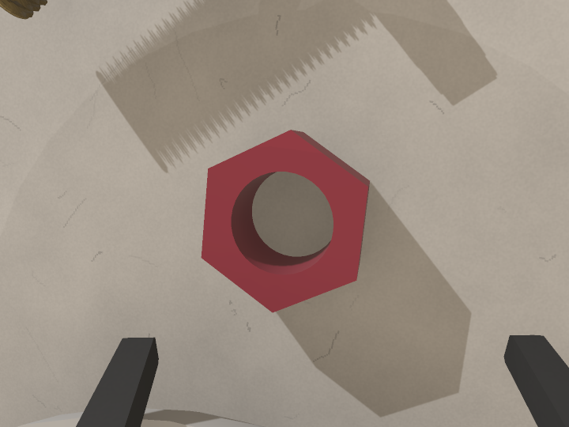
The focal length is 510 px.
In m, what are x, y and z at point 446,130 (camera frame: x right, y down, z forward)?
(0.042, -0.021, 0.130)

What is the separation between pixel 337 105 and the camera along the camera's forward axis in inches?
5.30

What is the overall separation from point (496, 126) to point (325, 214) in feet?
0.161

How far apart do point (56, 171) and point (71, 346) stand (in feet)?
0.180

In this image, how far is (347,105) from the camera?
5.28 inches

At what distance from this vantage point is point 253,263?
12.4cm

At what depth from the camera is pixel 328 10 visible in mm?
132

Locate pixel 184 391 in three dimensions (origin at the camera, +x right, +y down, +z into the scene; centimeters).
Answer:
(-3.0, 5.4, 15.4)

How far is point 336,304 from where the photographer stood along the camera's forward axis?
14.2 cm

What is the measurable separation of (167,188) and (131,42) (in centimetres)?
4.2

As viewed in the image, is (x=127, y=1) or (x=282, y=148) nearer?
(x=282, y=148)

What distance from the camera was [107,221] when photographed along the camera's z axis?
151 mm

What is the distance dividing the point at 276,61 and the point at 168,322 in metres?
0.082

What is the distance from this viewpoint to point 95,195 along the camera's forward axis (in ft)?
0.496

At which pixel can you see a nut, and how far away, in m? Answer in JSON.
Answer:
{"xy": [243, 242], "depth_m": 0.129}

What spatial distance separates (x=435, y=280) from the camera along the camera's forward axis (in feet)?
0.446

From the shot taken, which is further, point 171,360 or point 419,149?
point 171,360
